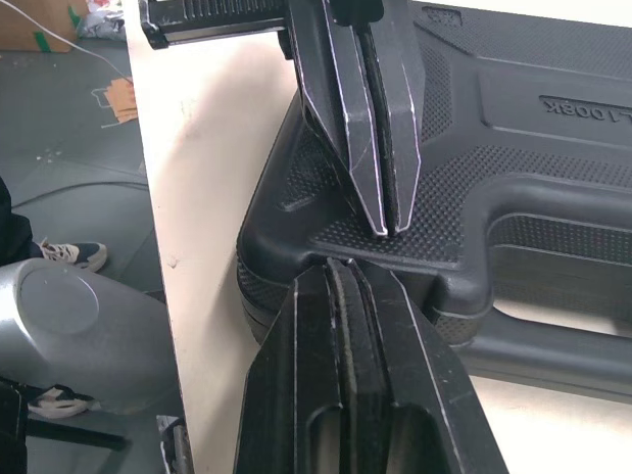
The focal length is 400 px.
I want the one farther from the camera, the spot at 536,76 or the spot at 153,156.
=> The spot at 153,156.
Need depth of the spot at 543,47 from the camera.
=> 17.7 cm.
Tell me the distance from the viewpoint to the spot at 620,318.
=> 14.7 cm.
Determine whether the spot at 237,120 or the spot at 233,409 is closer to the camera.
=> The spot at 233,409.
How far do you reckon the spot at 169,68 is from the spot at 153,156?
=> 9.0 cm.
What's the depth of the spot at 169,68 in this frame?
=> 26.7 cm.
